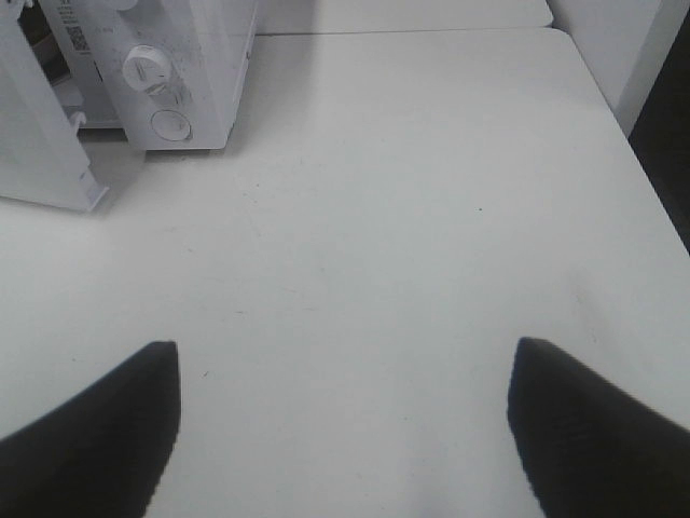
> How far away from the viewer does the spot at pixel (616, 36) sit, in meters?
0.571 meters
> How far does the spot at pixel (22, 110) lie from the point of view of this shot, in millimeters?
400 millimeters
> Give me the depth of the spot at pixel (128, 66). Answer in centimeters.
43.9 centimeters
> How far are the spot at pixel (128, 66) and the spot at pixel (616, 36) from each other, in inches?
19.0 inches
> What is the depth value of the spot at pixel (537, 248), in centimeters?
45.5 centimeters
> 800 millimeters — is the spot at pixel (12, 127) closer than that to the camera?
yes
